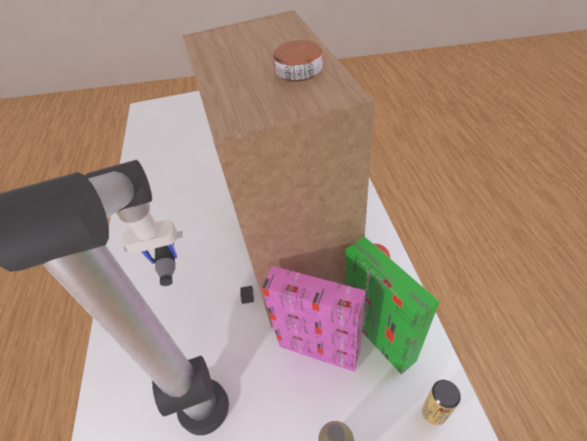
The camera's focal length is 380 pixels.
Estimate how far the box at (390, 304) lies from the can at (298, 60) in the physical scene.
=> I'd say 47.9 cm.
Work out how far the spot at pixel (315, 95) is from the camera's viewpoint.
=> About 61.2 cm.
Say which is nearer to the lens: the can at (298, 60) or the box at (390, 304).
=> The can, it seems.
